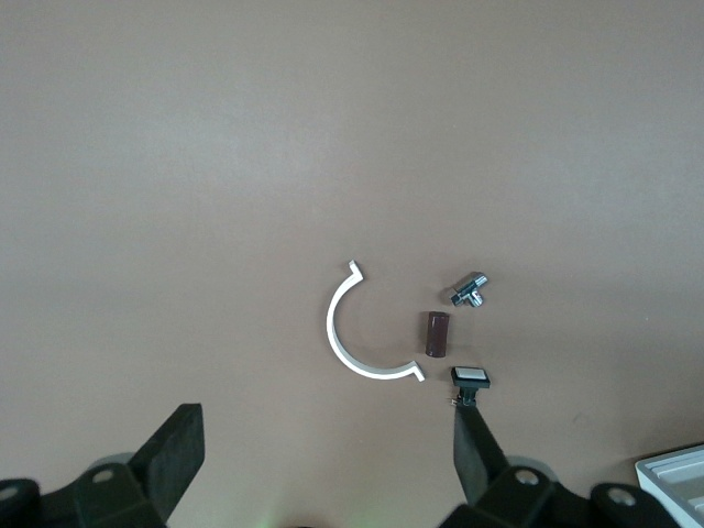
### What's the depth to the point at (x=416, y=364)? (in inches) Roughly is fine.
About 25 in

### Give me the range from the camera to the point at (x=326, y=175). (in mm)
About 597 mm

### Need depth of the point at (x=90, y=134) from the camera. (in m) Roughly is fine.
About 0.60 m

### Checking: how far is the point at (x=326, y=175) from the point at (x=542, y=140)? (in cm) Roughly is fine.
About 30 cm

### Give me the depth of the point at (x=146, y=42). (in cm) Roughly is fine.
About 58 cm

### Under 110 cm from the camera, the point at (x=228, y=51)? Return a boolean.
True

